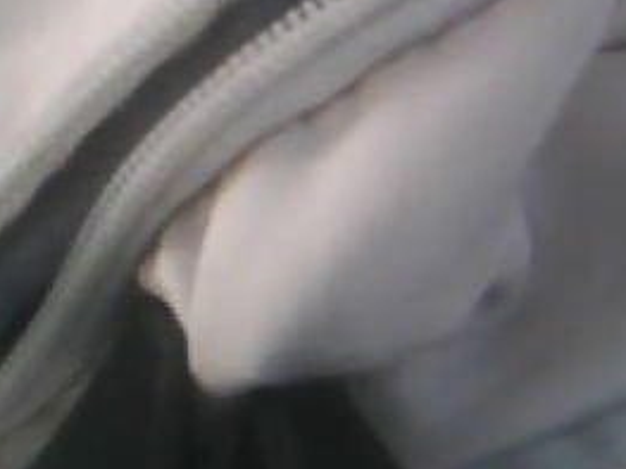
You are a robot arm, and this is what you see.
Depth ordering question: the spot at (596,344) in front of the spot at (139,374) relative to the camera? Answer: No.
how far is the spot at (139,374) from the spot at (596,344) in real life Answer: Around 47 mm, point to point.
Camera-to-spot at (165,329) range? Answer: That's 107 mm.
Tell me the distance from the viewpoint to the spot at (213,403). Answer: I'd estimate 102 mm.
Compute the depth of the spot at (174,458) in camera coordinates. Answer: It's 92 mm away.
